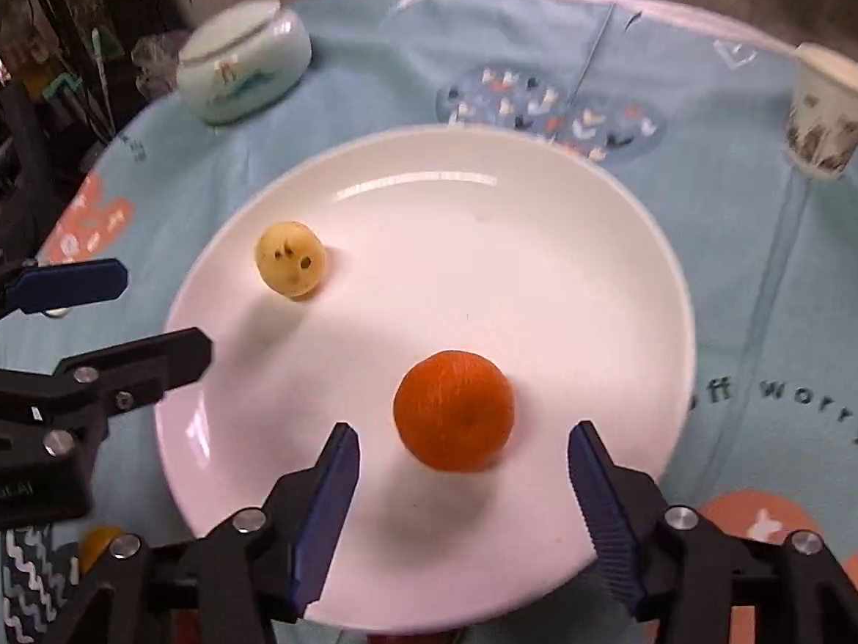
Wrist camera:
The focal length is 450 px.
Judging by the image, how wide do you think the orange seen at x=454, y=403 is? About 45 mm.
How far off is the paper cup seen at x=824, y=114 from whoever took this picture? Maybe 200 mm.
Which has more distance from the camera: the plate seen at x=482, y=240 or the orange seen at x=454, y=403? Farther: the plate
